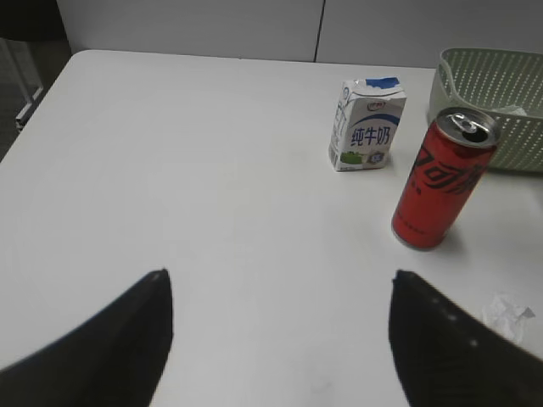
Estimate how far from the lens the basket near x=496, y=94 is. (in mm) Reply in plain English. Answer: Roughly 616 mm from the viewpoint.
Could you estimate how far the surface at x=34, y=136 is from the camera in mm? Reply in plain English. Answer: About 513 mm.
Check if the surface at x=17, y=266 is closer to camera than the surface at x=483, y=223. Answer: Yes.
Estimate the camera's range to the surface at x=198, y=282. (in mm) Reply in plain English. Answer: 383 mm, roughly.
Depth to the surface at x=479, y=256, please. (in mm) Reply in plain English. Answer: 422 mm from the camera.
